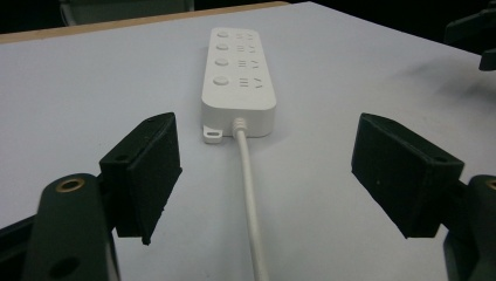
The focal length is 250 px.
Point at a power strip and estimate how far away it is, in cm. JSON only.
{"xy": [238, 96], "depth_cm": 23.0}
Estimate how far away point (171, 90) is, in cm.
28.6
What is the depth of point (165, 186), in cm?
9.2
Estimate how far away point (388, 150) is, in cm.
8.6
